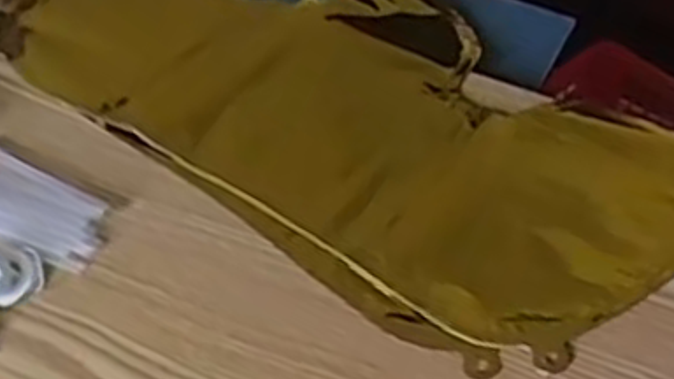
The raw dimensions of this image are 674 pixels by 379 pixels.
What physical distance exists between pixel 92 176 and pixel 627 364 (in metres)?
0.27

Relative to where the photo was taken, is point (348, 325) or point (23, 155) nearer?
point (348, 325)

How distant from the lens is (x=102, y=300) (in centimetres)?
49.7

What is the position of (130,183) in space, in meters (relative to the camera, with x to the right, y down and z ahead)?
(-0.100, -0.003, 0.547)

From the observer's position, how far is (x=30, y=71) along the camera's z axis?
60.1 cm

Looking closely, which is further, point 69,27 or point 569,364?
point 69,27

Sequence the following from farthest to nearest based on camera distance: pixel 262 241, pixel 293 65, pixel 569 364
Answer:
1. pixel 293 65
2. pixel 262 241
3. pixel 569 364

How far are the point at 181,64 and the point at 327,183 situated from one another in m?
0.12

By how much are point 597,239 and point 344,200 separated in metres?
0.12

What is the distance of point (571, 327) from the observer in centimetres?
48.1

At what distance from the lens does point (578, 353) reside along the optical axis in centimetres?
47.3

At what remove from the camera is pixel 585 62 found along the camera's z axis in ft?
3.51

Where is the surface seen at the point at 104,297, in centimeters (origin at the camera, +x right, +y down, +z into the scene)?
(-10.2, 4.8, 49.7)

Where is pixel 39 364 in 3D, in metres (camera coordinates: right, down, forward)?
(-0.124, 0.073, 0.473)

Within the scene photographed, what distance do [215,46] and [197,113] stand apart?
5.5 cm

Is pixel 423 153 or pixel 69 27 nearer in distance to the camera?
pixel 423 153

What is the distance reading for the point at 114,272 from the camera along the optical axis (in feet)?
1.67

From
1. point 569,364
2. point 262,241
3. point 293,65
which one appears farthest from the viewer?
point 293,65

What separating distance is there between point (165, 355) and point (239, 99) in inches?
6.09

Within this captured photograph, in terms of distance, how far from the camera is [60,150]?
562 mm

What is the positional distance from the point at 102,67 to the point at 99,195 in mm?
91

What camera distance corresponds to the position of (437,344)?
0.48 m

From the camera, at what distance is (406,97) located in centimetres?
58.6
